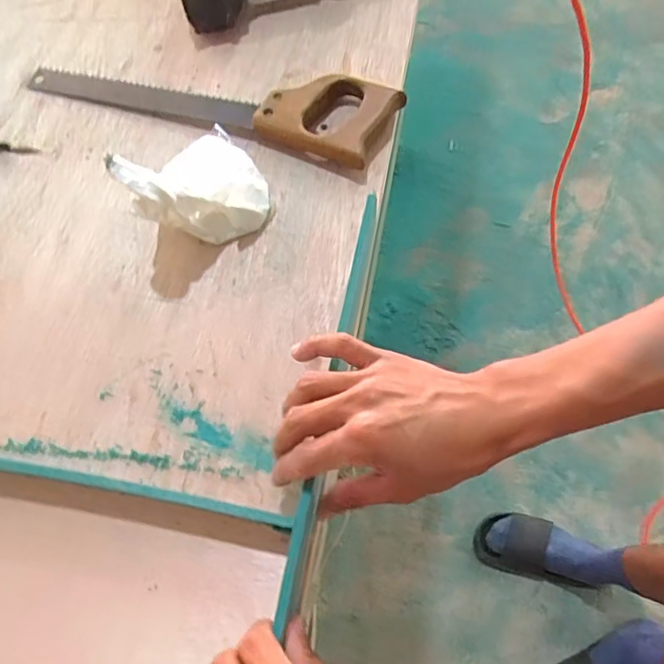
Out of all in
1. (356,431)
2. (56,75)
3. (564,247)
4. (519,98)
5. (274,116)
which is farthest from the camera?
(519,98)

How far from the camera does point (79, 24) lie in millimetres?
601

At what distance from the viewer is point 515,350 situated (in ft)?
4.178

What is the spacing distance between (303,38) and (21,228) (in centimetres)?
34.1

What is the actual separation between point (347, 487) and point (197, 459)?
12.9cm

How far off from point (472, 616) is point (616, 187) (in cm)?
108.1

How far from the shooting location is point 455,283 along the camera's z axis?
52.77 inches

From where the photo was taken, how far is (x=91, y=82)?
559mm

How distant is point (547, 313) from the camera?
1.278 m

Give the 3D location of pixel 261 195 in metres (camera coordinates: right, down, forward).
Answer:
(-0.061, -0.119, 0.476)

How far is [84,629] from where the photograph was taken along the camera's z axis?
35.5 centimetres

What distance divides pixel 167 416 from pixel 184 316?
0.086 meters

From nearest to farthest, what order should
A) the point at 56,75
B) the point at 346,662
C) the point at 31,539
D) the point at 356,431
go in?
the point at 356,431
the point at 31,539
the point at 56,75
the point at 346,662

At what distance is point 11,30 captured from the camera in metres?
0.599

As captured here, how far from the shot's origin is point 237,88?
553 millimetres

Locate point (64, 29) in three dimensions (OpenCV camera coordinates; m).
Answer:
(-0.293, -0.332, 0.597)

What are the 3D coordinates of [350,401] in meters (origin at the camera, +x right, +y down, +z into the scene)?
(0.011, 0.042, 0.328)

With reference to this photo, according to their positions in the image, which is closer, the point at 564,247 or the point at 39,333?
the point at 39,333

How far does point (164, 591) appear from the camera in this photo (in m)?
0.361

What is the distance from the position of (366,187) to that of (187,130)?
0.620 ft

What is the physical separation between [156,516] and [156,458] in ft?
0.159

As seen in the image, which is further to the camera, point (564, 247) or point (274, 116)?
point (564, 247)

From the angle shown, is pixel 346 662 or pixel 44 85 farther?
pixel 346 662
